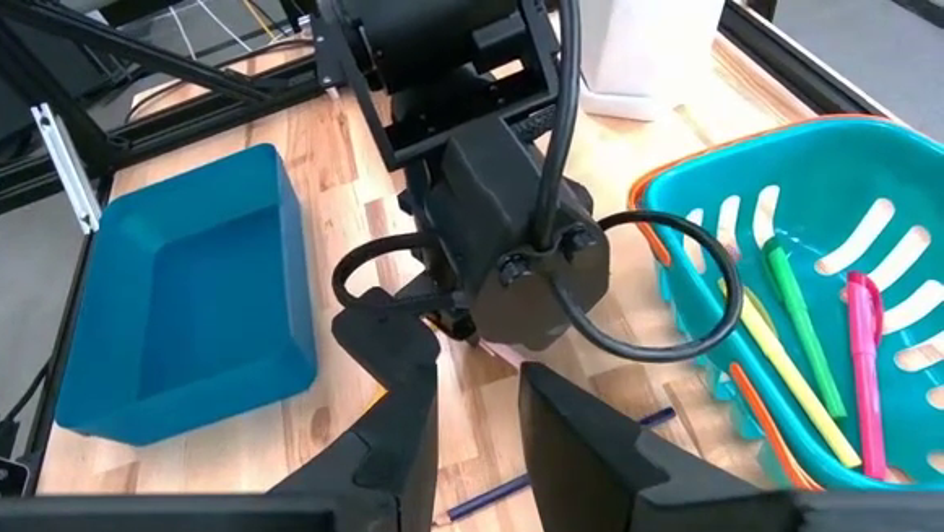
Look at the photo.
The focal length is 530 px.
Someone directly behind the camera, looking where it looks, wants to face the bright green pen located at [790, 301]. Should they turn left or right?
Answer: right
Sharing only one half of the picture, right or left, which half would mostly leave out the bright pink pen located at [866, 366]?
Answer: left
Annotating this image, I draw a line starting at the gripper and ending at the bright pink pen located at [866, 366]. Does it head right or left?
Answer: right
